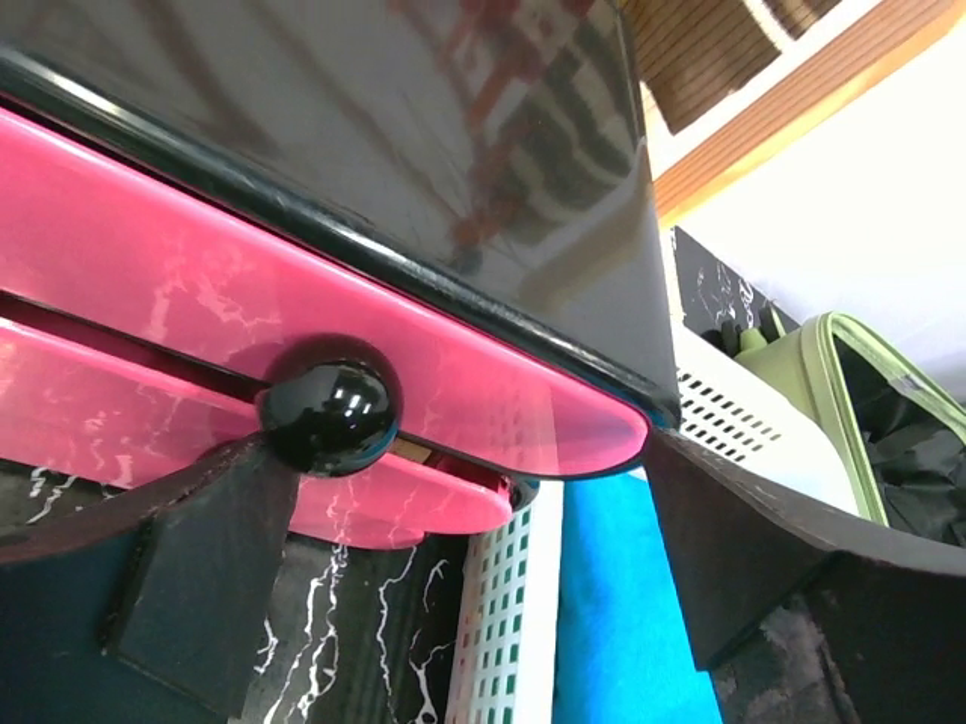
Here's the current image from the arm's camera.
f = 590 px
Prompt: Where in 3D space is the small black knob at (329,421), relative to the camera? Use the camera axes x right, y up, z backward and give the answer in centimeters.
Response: (-3.1, -1.1, -11.7)

